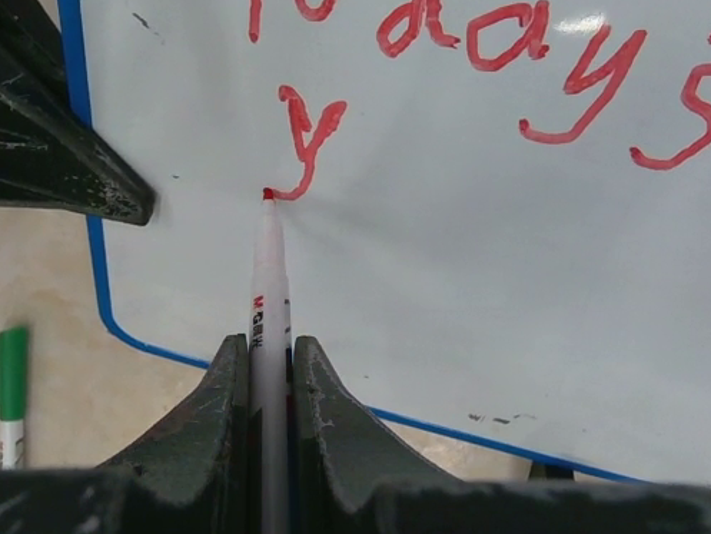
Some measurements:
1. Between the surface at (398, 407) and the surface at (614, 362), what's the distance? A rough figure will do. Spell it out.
eighty-five millimetres
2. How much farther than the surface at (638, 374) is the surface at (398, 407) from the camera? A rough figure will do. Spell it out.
forty millimetres
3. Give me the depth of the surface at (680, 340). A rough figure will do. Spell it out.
two hundred four millimetres
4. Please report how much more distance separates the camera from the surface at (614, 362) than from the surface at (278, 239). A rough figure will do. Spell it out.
forty-six millimetres
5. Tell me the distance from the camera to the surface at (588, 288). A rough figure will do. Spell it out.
one hundred ninety-three millimetres
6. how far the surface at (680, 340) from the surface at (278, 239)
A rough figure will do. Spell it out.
one hundred thirty-one millimetres
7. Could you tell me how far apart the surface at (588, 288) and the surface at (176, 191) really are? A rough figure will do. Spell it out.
one hundred twenty-nine millimetres
